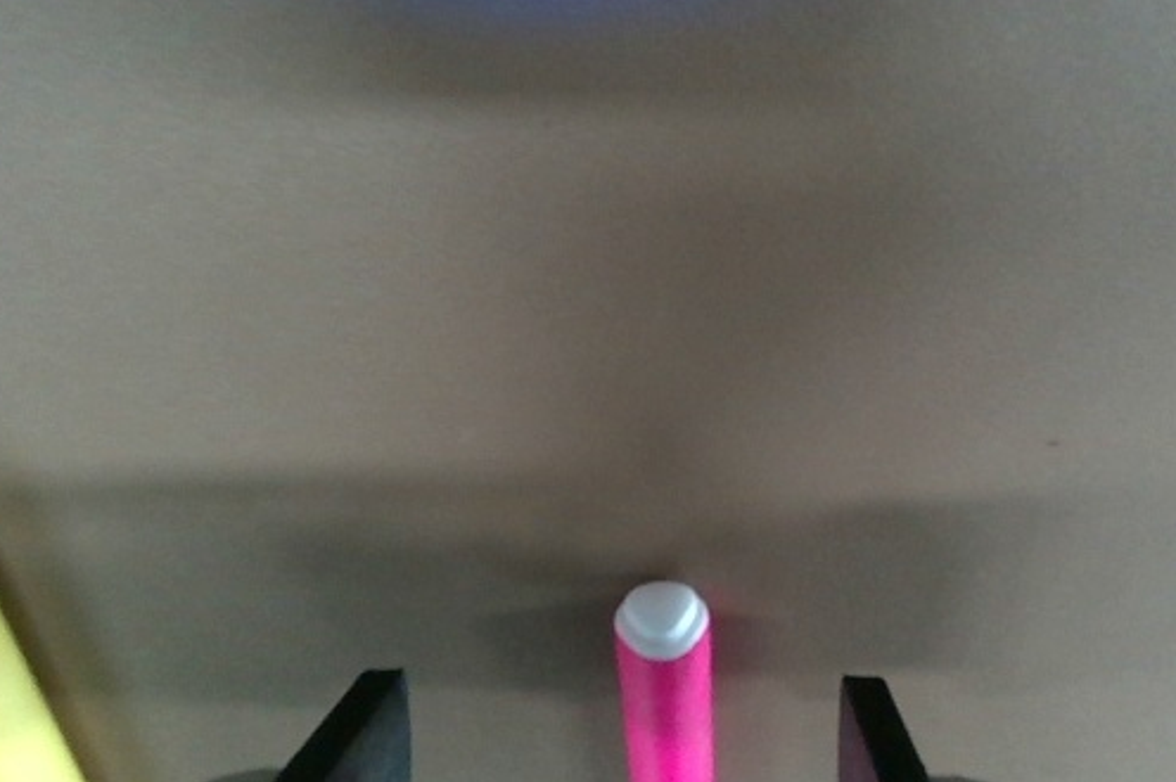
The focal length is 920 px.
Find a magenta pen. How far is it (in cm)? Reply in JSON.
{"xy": [662, 619], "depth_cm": 15.0}
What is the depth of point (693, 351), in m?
0.134
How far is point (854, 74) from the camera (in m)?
0.116
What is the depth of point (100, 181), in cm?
11.8
